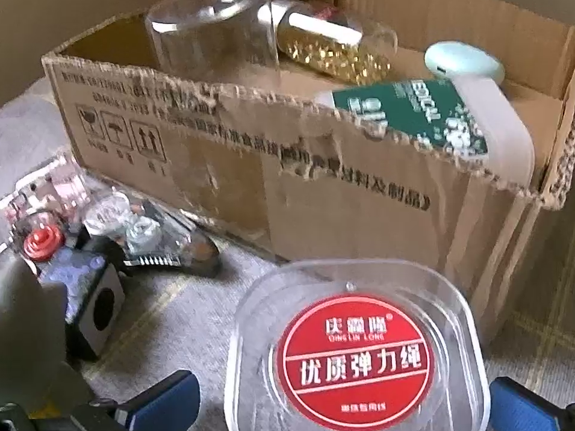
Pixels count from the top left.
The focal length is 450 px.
With the gripper fingers opening to 2.1 cm, is the red round label narrow enough to fit between them?
no
For reaching the open cardboard box at pixel (348, 186), does the red round label go up or down in the picture?
up
